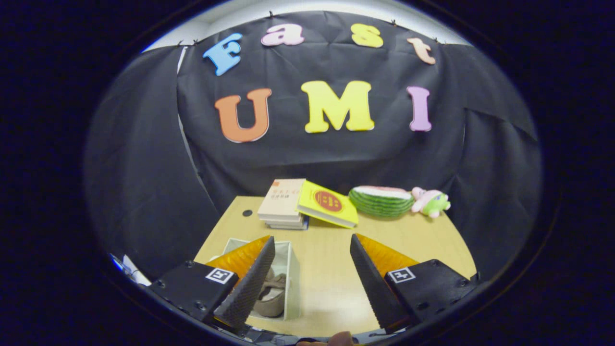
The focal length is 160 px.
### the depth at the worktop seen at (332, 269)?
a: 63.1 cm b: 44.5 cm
b

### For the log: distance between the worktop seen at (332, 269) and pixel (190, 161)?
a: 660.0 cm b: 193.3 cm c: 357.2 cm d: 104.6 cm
d

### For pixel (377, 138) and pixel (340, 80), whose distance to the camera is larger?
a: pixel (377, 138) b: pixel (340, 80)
a

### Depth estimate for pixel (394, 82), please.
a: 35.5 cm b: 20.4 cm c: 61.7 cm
c

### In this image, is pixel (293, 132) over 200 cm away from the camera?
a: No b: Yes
a

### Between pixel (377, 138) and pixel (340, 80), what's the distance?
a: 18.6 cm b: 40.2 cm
b

